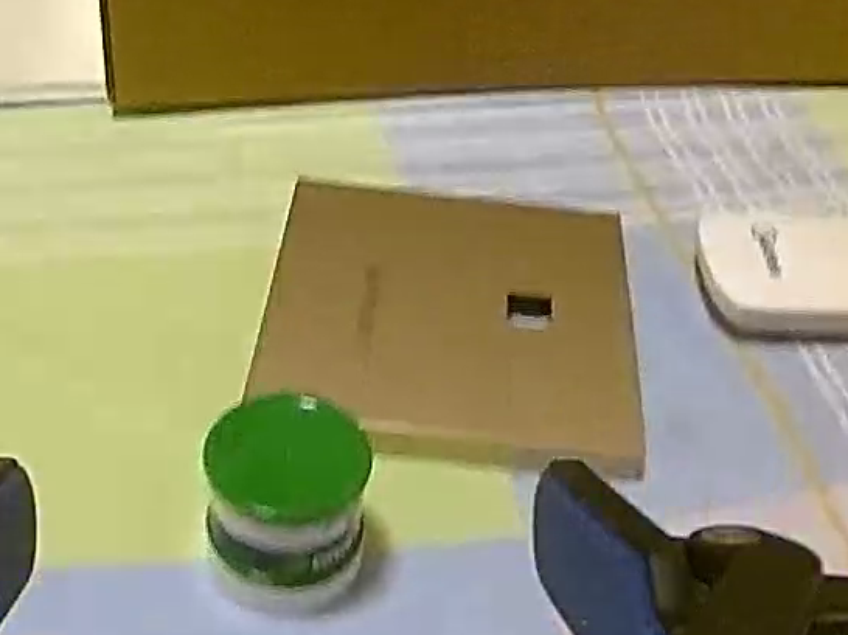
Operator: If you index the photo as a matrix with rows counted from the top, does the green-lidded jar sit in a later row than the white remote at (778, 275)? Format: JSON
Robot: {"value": "yes"}
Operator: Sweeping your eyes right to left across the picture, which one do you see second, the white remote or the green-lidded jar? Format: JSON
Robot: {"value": "the green-lidded jar"}
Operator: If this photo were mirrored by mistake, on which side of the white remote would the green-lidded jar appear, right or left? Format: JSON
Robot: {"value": "right"}
